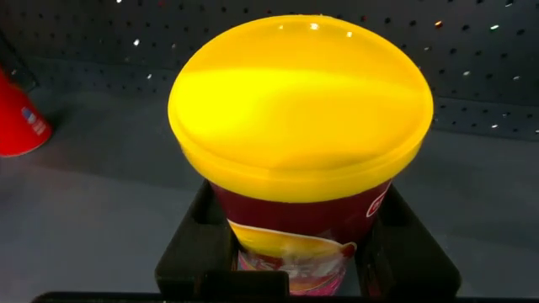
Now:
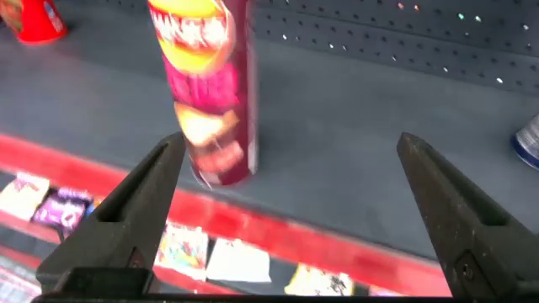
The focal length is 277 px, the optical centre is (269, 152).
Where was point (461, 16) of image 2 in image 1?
[516, 79]
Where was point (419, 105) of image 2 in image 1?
[480, 181]
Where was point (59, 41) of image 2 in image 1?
[45, 147]
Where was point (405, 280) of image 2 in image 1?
out of view
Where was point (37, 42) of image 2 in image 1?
[18, 153]
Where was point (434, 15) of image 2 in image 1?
[484, 79]
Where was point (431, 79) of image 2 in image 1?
[479, 141]
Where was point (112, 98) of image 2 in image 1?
[120, 228]
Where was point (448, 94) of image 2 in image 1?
[505, 160]
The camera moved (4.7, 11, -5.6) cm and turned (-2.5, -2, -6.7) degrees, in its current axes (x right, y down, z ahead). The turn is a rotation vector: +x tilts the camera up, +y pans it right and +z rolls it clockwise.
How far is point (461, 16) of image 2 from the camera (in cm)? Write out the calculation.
Match in image 1: (516, 79)
Lens distortion: small
Without the rotation = (516, 79) rotated by (2.5, 2, 6.7) degrees = (545, 95)
Disparity in x = 545 − 461 = 84 px
Pixels from centre = 545 − 269 = 276 px
Depth = (focal length × move right − pixels from centre × move ahead) / disparity = (277 × 4.7 − 276 × (-5.6)) / 84 = (1301.9 − (-1545.6)) / 84 = 2847.5 / 84 = 33.9 cm
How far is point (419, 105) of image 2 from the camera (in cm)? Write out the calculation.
Match in image 1: (480, 181)
Lens distortion: small
Without the rotation = (480, 181) rotated by (2.5, 2, 6.7) degrees = (490, 195)
Disparity in y = 195 − 105 = 90 px
Pixels from centre = 195 − 152 = 43 px
Depth = (focal length × move down − pixels from centre × move ahead) / disparity = (277 × 11 − 43 × (-5.6)) / 90 = (3047 − (-240.8)) / 90 = 3287.8 / 90 = 36.5 cm
